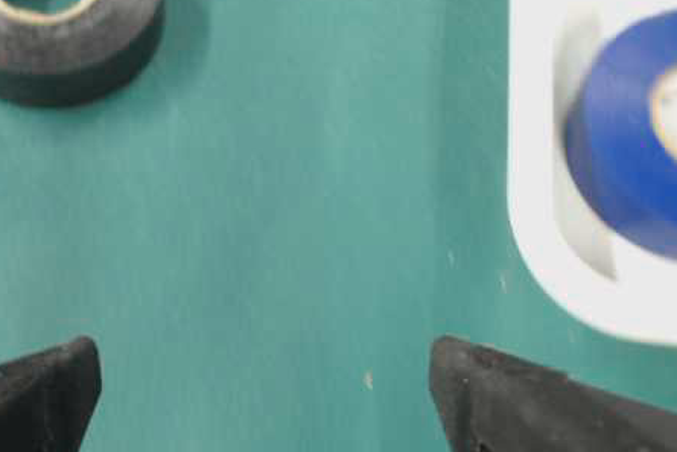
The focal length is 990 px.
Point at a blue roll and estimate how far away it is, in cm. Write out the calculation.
Location: (662, 134)
Opposite edges: (663, 15), (663, 253)
Span in the image = 253 - 15 = 238 px
True span: about 7.3 cm
Distance from the camera = focal length * true span / span in the image = 990 * 7.3 / 238 = 30.4 cm
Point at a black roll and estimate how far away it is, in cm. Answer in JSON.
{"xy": [67, 58], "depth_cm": 27.9}
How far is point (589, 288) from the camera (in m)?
0.239
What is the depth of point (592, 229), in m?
0.290
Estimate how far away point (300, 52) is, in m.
0.307
